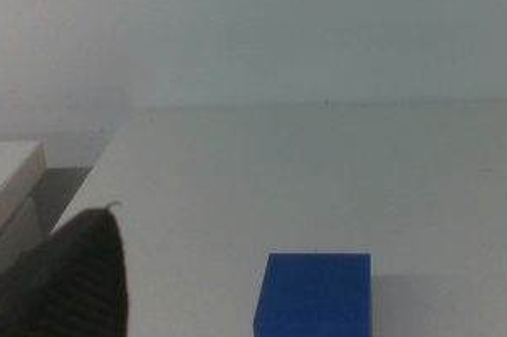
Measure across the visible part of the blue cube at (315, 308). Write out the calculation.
Real size ≈ 5.2 cm
Endpoints: (257, 308), (371, 308)
Size in the image = 371 - 257 = 114 px
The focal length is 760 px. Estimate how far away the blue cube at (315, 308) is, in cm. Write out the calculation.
Depth = focal length · real size / size in the image = 760 · 5.2 / 114 = 34.7 cm
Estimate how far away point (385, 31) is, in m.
0.635
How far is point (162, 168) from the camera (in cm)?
57.3
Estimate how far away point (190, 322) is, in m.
0.413
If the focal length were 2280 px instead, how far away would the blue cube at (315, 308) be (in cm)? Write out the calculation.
Depth = focal length · real size / size in the image = 2280 · 5.2 / 114 = 104.0 cm
